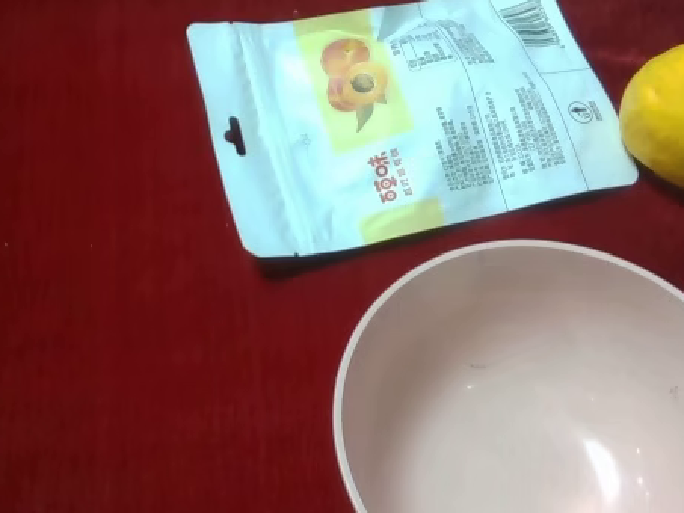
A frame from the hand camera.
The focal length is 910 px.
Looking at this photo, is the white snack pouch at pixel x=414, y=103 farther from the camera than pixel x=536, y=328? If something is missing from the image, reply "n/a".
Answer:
yes
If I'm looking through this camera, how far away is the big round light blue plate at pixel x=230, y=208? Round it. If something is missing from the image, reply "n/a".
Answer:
n/a
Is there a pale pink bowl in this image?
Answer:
yes
